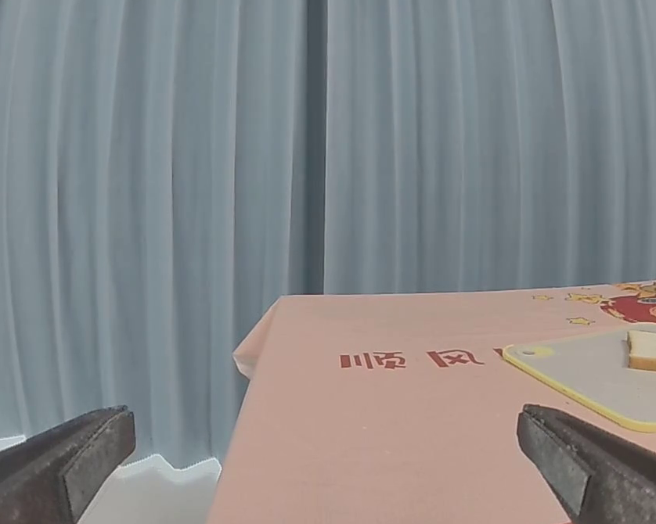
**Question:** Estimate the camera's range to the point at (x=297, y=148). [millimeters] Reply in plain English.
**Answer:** It's 1144 millimeters away.

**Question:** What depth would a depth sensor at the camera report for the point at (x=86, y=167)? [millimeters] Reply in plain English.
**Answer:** Approximately 1138 millimeters.

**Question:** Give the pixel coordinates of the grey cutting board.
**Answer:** (x=579, y=371)

